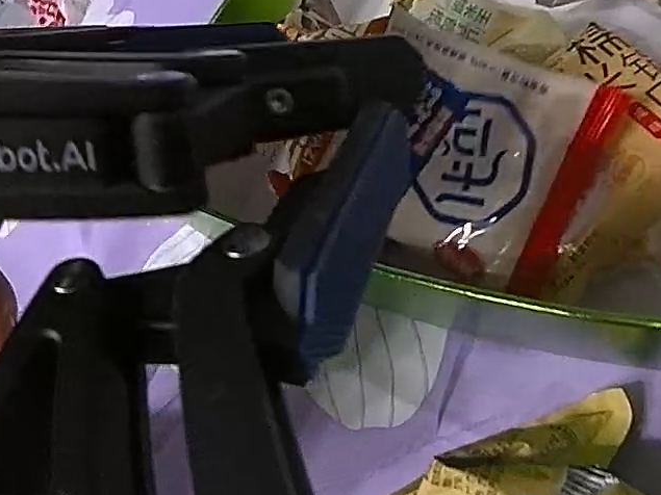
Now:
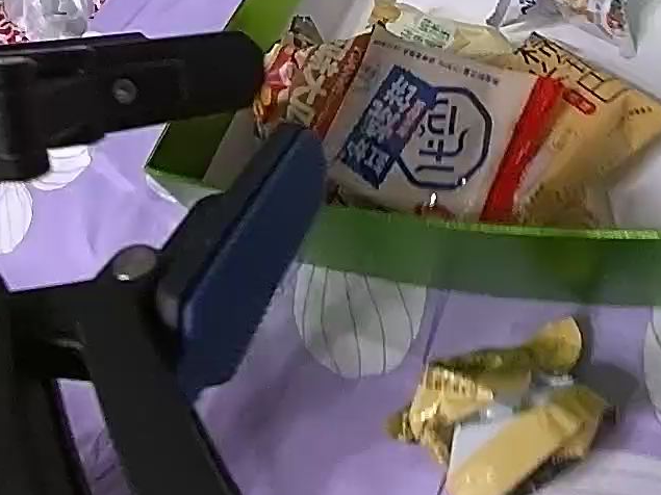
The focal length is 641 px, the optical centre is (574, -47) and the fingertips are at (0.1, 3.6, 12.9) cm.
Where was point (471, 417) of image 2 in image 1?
out of view
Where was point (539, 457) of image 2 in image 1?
out of view
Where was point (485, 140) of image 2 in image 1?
[526, 167]
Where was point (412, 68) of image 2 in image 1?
[437, 65]
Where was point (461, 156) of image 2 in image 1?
[495, 186]
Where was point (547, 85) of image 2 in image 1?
[608, 97]
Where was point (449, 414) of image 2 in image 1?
out of view
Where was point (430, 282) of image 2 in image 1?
[450, 329]
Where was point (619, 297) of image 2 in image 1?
out of view
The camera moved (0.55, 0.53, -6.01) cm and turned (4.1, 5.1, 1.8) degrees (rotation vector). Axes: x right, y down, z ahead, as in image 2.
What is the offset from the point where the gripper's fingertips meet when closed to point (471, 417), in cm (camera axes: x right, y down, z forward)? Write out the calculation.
In image 1: out of view, so can't triangulate
Depth by eye ≈ 15.5 cm
Right of the camera ≈ -3.1 cm
Down from the camera ≈ 14.1 cm
From the fingertips = (right, down, depth) - fingertips = (-3.1, 14.1, 15.5) - (0.1, 3.6, 12.9) = (-3.2, 10.5, 2.6) cm
Would the fingertips close on that exact spot? no
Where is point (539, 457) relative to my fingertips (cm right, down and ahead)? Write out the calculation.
In image 1: out of view, so can't triangulate
Depth by eye ≈ 14.3 cm
Right of the camera ≈ -1.0 cm
Down from the camera ≈ 14.6 cm
From the fingertips = (right, down, depth) - fingertips = (-1.0, 14.6, 14.3) - (0.1, 3.6, 12.9) = (-1.1, 11.0, 1.4) cm
Would the fingertips close on that exact spot? no
